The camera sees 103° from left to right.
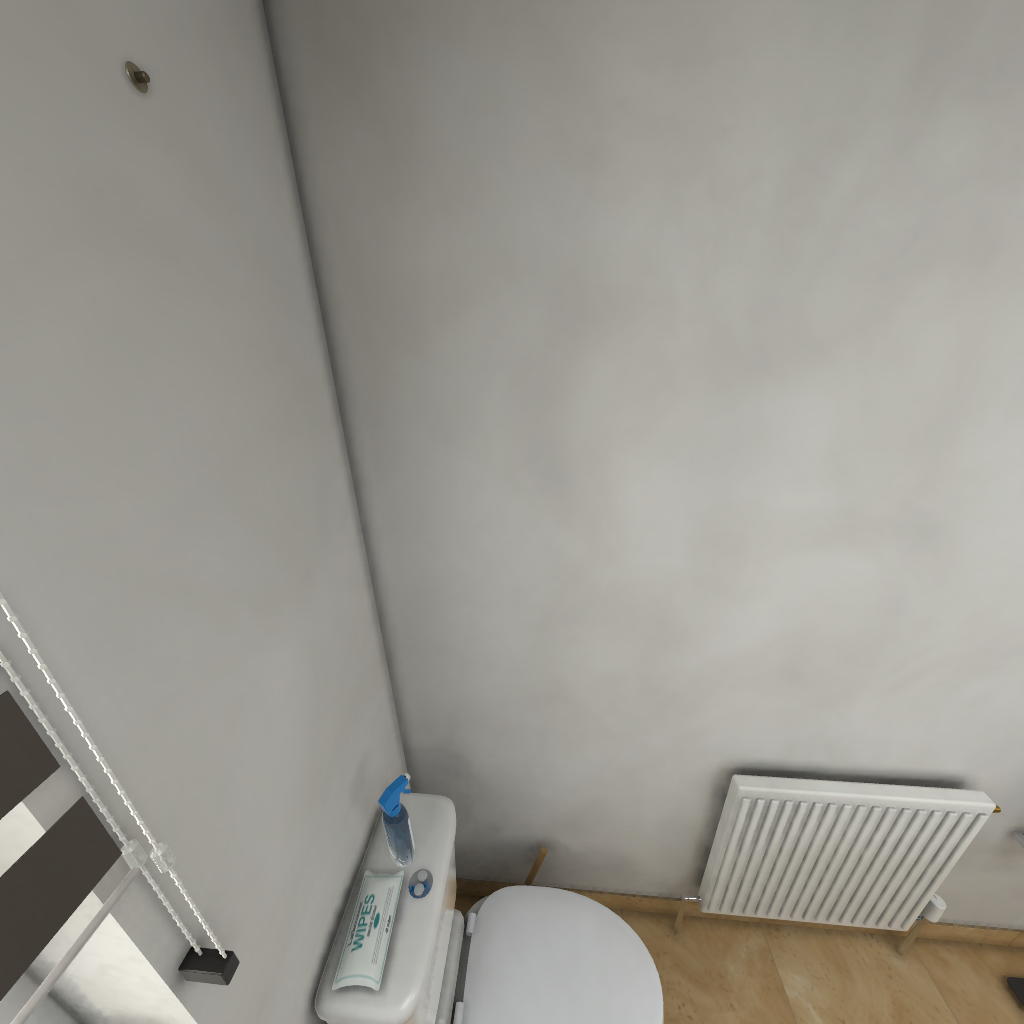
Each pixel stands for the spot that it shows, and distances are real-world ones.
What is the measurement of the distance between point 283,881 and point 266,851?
9.1cm

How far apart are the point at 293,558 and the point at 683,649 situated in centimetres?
85.2

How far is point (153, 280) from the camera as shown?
0.42 m

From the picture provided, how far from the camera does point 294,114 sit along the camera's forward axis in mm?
619

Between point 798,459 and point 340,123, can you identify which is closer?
point 340,123

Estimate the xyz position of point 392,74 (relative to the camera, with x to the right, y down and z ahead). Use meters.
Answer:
(-0.174, -0.638, 0.591)

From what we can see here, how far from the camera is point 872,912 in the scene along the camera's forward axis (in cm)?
117.5

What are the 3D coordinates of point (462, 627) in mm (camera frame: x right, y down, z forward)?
(-120, 281, 985)

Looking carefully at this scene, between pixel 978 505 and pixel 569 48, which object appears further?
pixel 978 505

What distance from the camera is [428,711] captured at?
3.642 feet

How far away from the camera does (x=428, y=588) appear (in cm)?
94.8

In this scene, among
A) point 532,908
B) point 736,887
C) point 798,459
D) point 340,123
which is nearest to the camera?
point 340,123

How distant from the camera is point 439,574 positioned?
930mm

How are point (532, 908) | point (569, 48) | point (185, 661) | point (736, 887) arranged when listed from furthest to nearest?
point (736, 887) > point (532, 908) > point (569, 48) > point (185, 661)

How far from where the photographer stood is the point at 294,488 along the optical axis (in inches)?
25.92

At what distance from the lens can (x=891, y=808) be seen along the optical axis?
100.2cm

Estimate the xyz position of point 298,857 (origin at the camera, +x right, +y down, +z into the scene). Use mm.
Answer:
(-359, 581, 681)

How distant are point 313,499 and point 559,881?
60.50 inches

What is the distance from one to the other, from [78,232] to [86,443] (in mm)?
182

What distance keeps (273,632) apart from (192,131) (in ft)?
2.08

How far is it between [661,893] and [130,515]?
5.988ft

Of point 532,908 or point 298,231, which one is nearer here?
point 298,231

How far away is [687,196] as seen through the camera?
61.9cm
